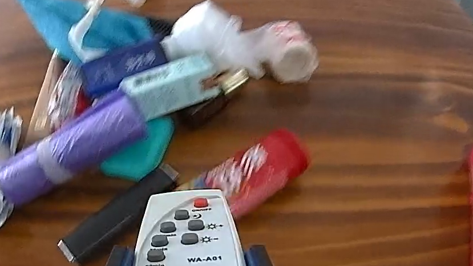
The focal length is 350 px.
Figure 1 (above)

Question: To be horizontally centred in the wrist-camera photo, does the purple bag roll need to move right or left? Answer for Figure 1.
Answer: Right.

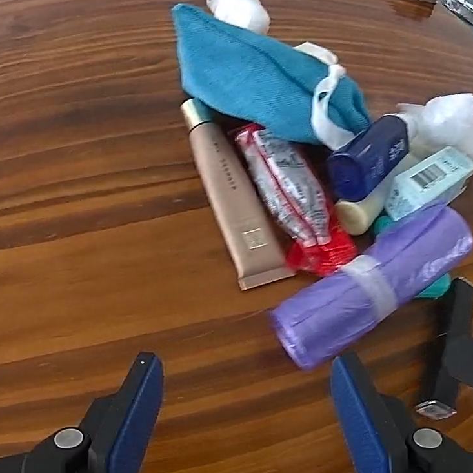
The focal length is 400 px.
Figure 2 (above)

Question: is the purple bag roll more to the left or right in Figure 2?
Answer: Right.

